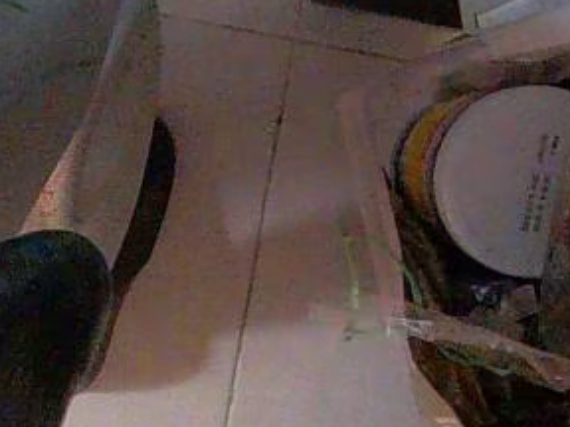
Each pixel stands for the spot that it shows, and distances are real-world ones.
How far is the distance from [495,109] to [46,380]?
12.11 inches

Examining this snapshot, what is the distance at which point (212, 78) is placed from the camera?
529 millimetres

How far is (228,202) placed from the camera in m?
0.541

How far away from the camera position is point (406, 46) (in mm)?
522

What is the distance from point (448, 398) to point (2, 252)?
0.309 meters

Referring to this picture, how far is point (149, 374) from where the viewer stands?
0.551 m

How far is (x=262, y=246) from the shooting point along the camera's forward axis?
545 millimetres

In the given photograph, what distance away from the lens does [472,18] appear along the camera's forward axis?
455mm

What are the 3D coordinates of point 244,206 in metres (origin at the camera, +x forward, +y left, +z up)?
(0.541, 0.027, 0.005)

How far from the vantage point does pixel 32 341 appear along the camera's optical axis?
7.9 cm

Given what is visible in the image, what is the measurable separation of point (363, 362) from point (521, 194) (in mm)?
235

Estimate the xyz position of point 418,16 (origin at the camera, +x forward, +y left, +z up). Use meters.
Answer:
(0.518, -0.087, 0.129)

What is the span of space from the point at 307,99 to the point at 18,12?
1.290ft

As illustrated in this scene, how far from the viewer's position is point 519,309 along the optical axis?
14.19 inches

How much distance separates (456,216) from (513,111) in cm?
5.4

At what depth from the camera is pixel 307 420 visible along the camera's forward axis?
56.2cm

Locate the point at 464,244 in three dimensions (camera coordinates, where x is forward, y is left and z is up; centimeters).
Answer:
(36.6, -8.2, -1.4)

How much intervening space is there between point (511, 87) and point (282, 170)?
0.209 metres
